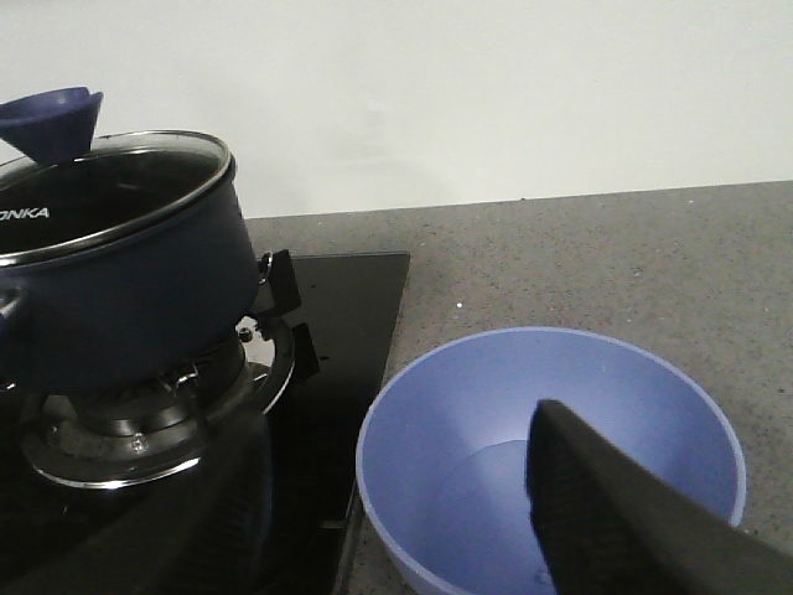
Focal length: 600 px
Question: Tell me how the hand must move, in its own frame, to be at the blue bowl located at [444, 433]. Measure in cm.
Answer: 2.4 right, 11.2 down and 17.0 forward

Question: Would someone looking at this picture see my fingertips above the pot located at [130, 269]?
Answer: no

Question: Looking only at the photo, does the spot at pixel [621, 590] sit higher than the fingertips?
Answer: no

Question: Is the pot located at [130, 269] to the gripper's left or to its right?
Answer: left

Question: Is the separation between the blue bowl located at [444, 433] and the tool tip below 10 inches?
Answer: yes

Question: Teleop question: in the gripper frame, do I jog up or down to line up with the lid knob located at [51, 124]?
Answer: up

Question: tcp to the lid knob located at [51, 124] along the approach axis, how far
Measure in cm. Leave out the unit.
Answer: 23.6

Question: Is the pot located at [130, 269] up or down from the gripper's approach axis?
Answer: down

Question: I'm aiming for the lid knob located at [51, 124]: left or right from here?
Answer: left

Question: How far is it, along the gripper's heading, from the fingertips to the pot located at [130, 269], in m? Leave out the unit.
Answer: 0.183

